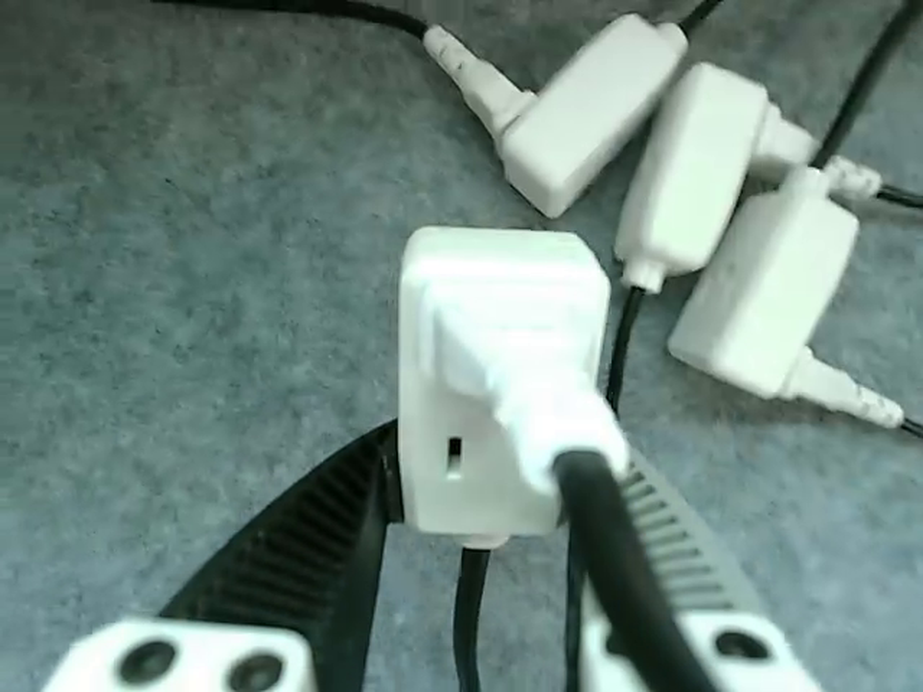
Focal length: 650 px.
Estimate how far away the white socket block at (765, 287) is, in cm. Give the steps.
Physical span ~ 5.4 cm
Opposite edges: (718, 378), (823, 177)
Span in the image = sqrt((823 - 718)**2 + (378 - 177)**2) = 227 px
Distance from the camera = focal length * physical span / span in the image = 650 * 5.4 / 227 = 15.5 cm
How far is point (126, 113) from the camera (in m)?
0.196
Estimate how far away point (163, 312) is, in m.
0.190
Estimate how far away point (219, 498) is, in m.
0.184
